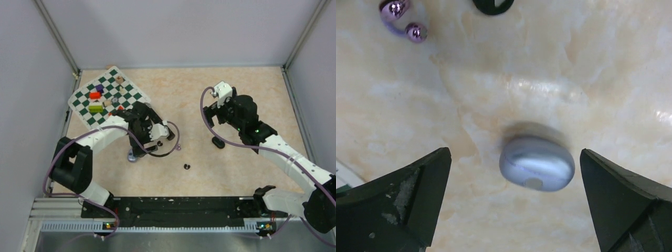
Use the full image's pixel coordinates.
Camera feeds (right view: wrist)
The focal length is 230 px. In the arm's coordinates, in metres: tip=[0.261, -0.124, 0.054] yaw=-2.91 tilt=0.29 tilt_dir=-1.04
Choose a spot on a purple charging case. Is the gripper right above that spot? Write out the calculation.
Purple charging case: at (537, 164)
Going straight down, the gripper lands at: (518, 120)
Gap right in the image: about 0.017 m
Gap up in the image: about -0.025 m
Image right, in the arm's axes = (cos(yaw), sin(yaw)) = (cos(-2.91), sin(-2.91)) = (-0.973, -0.230)
Image up, in the arm's axes = (-sin(yaw), cos(yaw)) = (0.230, -0.973)
Move = gap right * image right + gap up * image up = 0.017 * (-0.973, -0.230) + (-0.025) * (0.230, -0.973) = (-0.022, 0.020) m
New position = tip + move = (0.261, -0.124) + (-0.022, 0.020) = (0.239, -0.104) m
Length of the move = sqrt((-0.022)^2 + 0.020^2) = 0.030 m
Lined up (within 0.02 m)? 0.030 >= 0.02, so no
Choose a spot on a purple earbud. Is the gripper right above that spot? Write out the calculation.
Purple earbud: at (416, 33)
Going straight down, the gripper lands at: (518, 120)
Gap right in the image: about -0.063 m
Gap up in the image: about 0.068 m
Image right, in the arm's axes = (cos(yaw), sin(yaw)) = (cos(-2.91), sin(-2.91)) = (-0.973, -0.230)
Image up, in the arm's axes = (-sin(yaw), cos(yaw)) = (0.230, -0.973)
Move = gap right * image right + gap up * image up = -0.063 * (-0.973, -0.230) + 0.068 * (0.230, -0.973) = (0.077, -0.052) m
New position = tip + move = (0.261, -0.124) + (0.077, -0.052) = (0.338, -0.176) m
Length of the move = sqrt(0.077^2 + (-0.052)^2) = 0.093 m
Lined up (within 0.02 m)? 0.093 >= 0.02, so no
